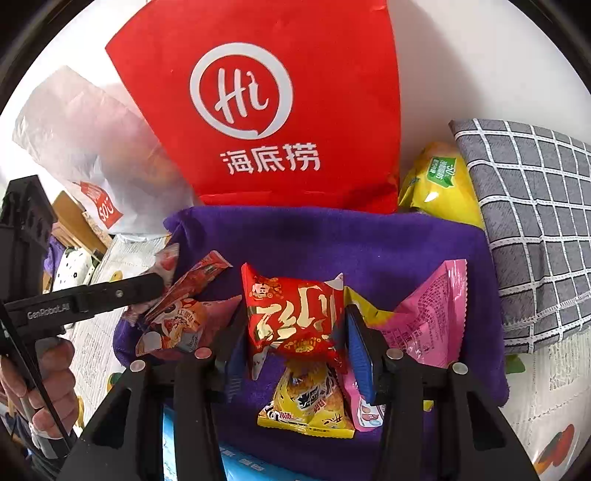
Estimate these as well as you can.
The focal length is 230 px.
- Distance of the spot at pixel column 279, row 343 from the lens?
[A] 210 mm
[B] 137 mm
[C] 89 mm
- [C]
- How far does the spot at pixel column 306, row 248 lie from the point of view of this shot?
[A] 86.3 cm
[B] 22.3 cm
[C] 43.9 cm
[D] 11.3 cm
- [B]
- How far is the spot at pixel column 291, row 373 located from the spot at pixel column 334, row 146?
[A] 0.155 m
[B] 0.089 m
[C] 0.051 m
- [A]
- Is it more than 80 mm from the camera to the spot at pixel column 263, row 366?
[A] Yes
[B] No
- [A]
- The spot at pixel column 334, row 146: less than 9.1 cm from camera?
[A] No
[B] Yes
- [A]
